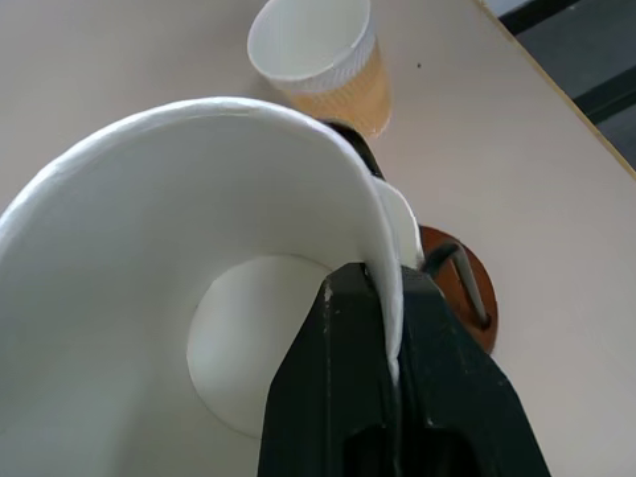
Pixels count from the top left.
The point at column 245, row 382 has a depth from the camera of 0.127 m.
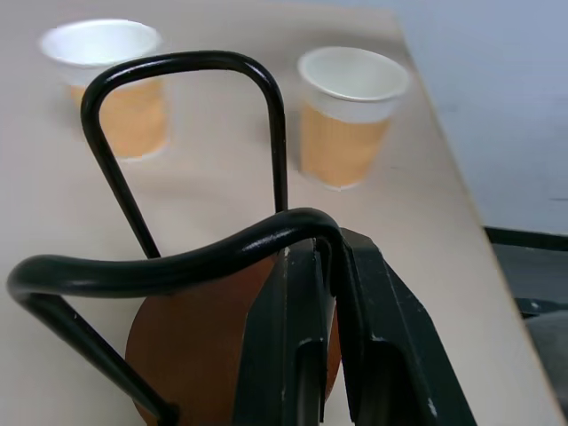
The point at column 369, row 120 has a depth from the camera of 0.224 m.
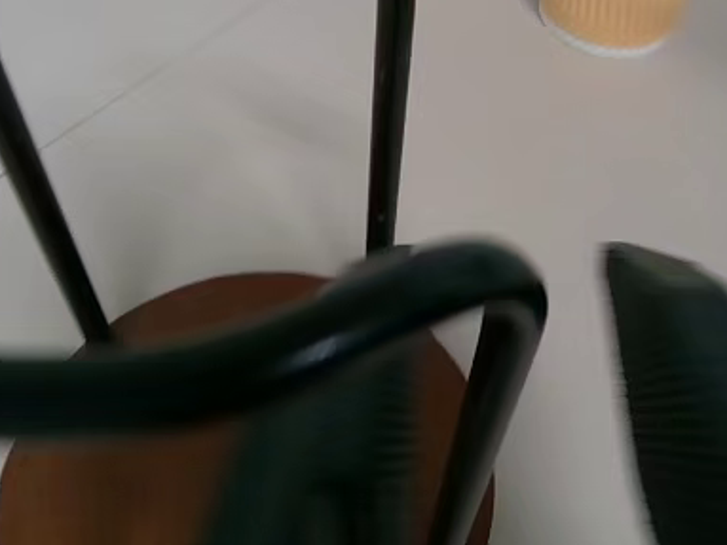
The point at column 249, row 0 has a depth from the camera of 0.297 m.
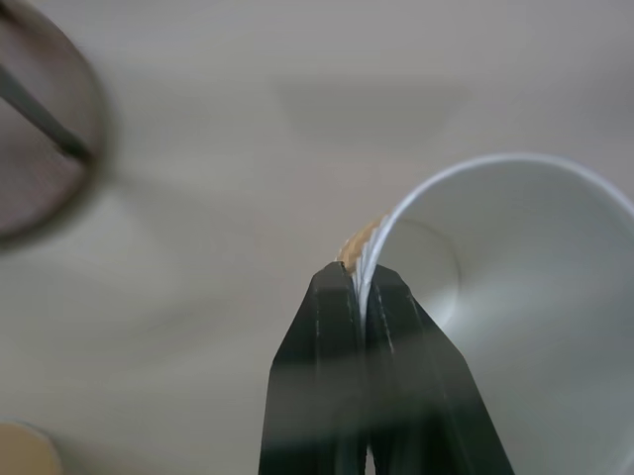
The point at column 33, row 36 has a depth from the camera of 0.166 m.
